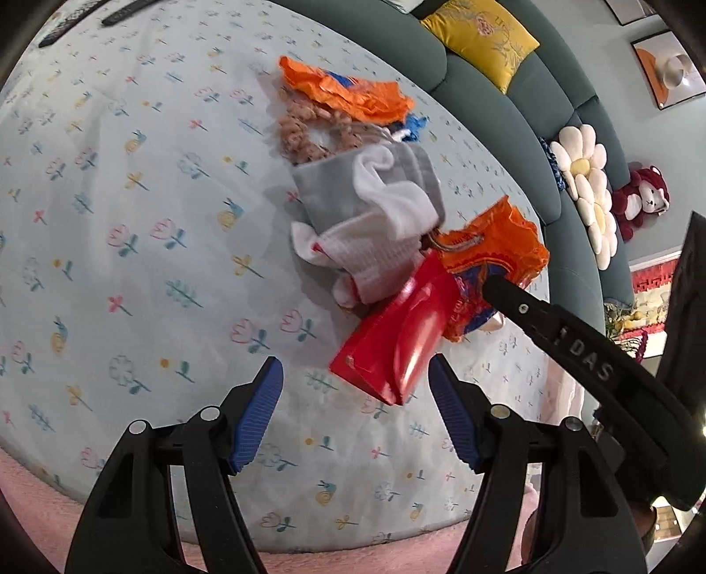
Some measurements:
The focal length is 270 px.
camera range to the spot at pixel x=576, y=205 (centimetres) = 98.3
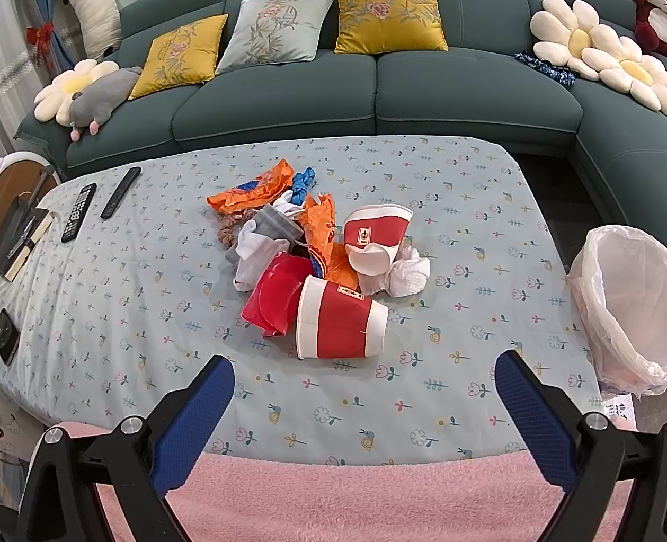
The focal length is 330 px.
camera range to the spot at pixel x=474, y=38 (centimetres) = 101.3
